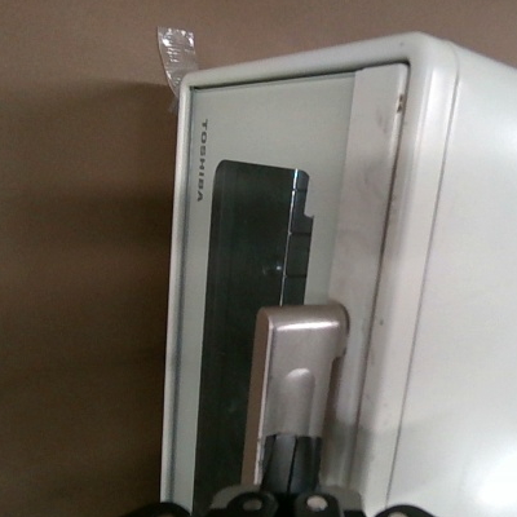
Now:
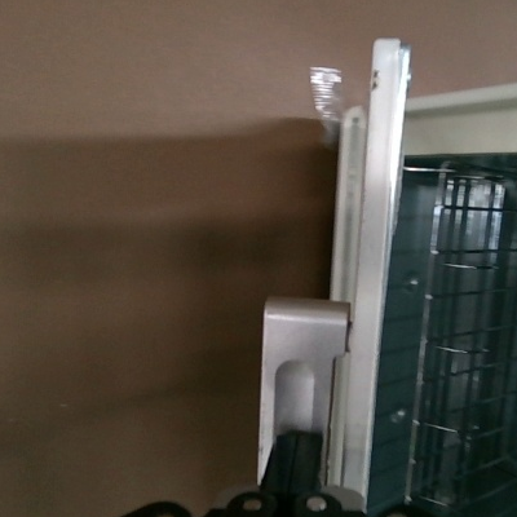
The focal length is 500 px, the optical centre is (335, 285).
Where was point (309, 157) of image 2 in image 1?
[155, 126]
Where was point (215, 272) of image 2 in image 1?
[33, 244]
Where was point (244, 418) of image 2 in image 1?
[75, 401]
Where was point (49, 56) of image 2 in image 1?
out of view
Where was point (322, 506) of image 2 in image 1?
on the gripper
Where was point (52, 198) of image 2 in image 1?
out of view
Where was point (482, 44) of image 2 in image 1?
[381, 18]
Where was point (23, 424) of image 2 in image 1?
out of view
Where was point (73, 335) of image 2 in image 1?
out of view
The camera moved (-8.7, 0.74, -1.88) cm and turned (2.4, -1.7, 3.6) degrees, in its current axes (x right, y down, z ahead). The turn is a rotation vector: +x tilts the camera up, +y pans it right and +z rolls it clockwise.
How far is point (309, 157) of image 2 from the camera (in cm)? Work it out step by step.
Same point in image 1: (155, 126)
Lens distortion: small
With the camera's turn undone = (155, 126) rotated by (-2.4, 1.7, -3.6) degrees = (165, 161)
Disparity in x = 165 - 309 = -144 px
Pixels from centre = 165 - 335 = -170 px
Depth = (focal length * move right - pixels from centre * move ahead) / disparity = (500 * (-8.7) - (-170) * (-1.88)) / (-144) = (-4350 - 319.6) / (-144) = -4669.6 / (-144) = 32.4 cm
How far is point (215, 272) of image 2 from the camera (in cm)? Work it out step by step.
Same point in image 1: (33, 244)
Lens distortion: small
With the camera's turn undone = (33, 244) rotated by (-2.4, 1.7, -3.6) degrees = (52, 284)
Disparity in x = 52 - 215 = -163 px
Pixels from centre = 52 - 335 = -283 px
Depth = (focal length * move right - pixels from centre * move ahead) / disparity = (500 * (-8.7) - (-283) * (-1.88)) / (-163) = (-4350 - 532.04) / (-163) = -4882.04 / (-163) = 30.0 cm
